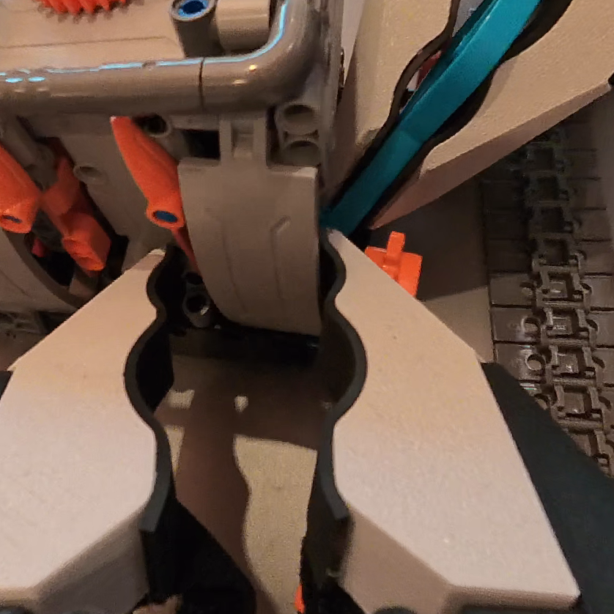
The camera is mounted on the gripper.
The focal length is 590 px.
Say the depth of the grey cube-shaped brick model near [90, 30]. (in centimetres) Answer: 9.7
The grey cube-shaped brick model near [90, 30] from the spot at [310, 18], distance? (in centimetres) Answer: 3.8
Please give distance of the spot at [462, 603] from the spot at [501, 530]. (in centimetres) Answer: 1.1
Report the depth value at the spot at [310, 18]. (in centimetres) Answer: 9.1
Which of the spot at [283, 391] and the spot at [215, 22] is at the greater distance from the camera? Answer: spot at [283, 391]
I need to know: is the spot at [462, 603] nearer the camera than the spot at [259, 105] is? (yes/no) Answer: yes
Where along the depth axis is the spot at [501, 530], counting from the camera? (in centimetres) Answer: 7.2
